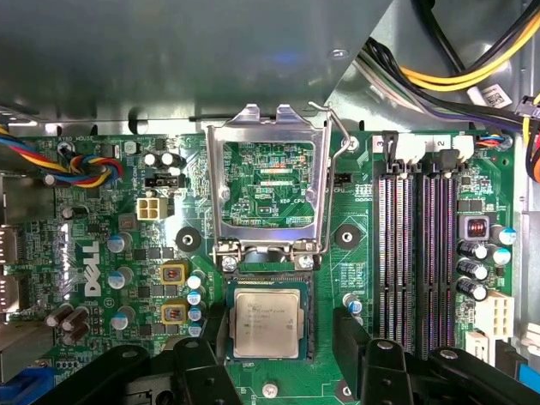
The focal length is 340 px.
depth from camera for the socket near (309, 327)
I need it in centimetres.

16.0 centimetres

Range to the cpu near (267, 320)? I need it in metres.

0.156 metres

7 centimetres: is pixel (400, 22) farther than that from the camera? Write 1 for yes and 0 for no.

1

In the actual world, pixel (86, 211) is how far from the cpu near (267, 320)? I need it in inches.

3.9 inches

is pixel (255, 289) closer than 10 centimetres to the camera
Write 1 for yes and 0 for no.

0

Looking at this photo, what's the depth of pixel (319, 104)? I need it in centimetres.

14.4 centimetres

